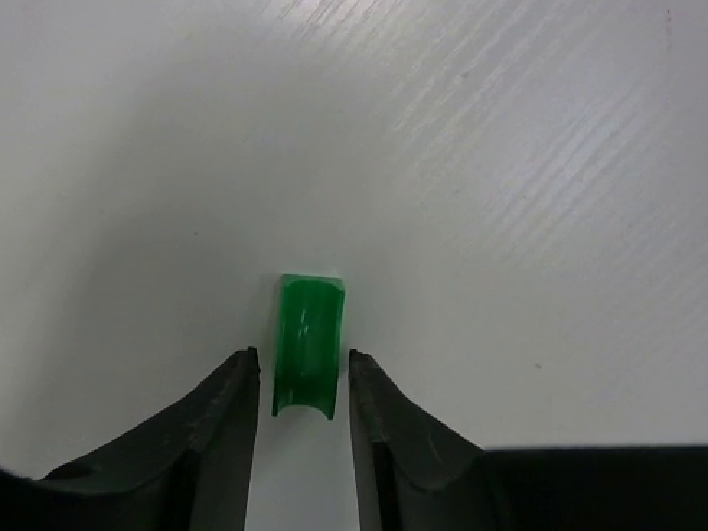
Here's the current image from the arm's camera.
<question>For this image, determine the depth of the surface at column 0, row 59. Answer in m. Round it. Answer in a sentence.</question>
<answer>The z-distance from the camera to the surface at column 0, row 59 is 0.12 m.</answer>
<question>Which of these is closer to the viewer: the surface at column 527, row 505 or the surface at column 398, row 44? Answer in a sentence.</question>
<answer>Between the surface at column 398, row 44 and the surface at column 527, row 505, the nearer to the camera turns out to be the surface at column 527, row 505.</answer>
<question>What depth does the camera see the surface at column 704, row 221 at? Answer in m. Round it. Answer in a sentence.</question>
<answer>The camera is separated from the surface at column 704, row 221 by 0.16 m.</answer>
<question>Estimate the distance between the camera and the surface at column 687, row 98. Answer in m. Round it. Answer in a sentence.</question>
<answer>In camera coordinates, the surface at column 687, row 98 has a depth of 0.15 m.</answer>
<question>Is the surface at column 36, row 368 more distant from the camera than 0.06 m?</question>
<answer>Yes.</answer>
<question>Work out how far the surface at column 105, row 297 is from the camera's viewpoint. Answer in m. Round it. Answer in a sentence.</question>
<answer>The z-distance from the camera to the surface at column 105, row 297 is 0.14 m.</answer>
